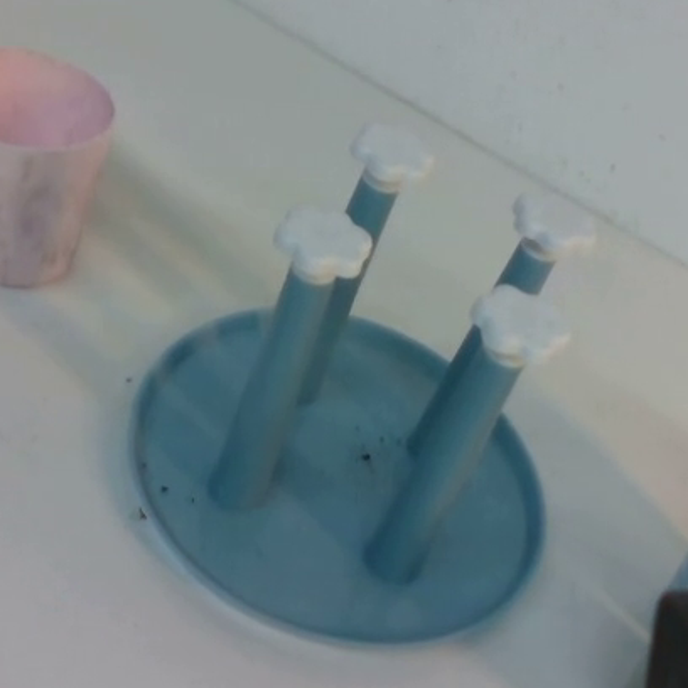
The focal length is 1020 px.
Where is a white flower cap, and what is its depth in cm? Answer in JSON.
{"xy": [326, 247], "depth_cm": 32.6}
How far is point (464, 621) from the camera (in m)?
0.412
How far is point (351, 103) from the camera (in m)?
0.684
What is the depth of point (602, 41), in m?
0.623
